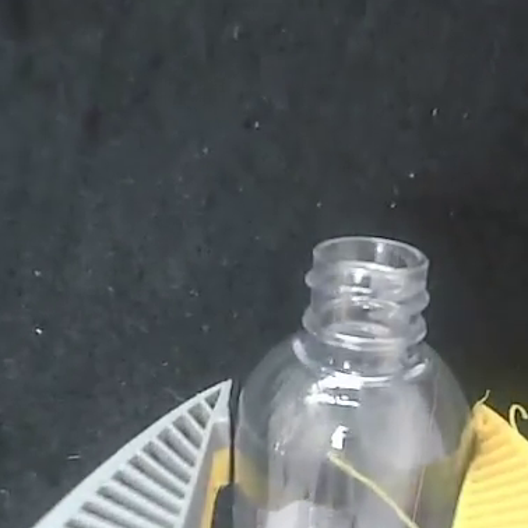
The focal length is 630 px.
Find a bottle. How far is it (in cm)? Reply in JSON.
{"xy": [352, 440], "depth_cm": 9.9}
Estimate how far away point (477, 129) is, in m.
0.124
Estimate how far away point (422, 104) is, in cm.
12.2
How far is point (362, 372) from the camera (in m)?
0.103
